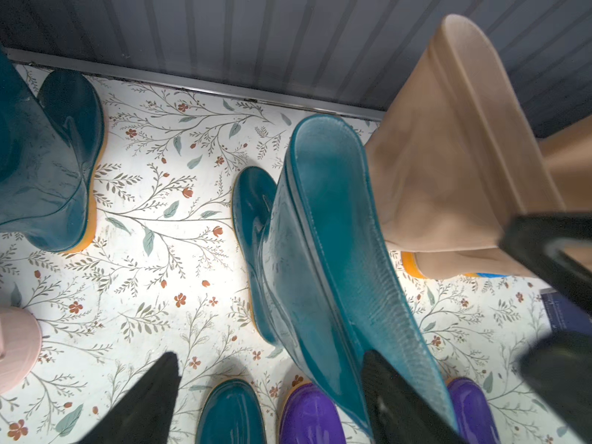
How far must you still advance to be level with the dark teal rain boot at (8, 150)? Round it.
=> 0.13 metres
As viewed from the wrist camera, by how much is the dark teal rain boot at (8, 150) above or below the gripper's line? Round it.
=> up: 0.05 metres
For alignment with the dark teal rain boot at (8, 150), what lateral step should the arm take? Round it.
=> left: 0.20 metres
